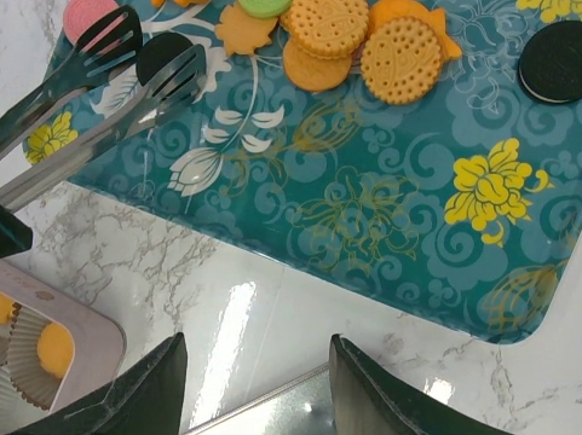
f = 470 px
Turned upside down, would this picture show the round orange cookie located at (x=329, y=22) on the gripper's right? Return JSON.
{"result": "no"}

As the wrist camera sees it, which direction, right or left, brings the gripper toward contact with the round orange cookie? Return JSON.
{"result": "right"}

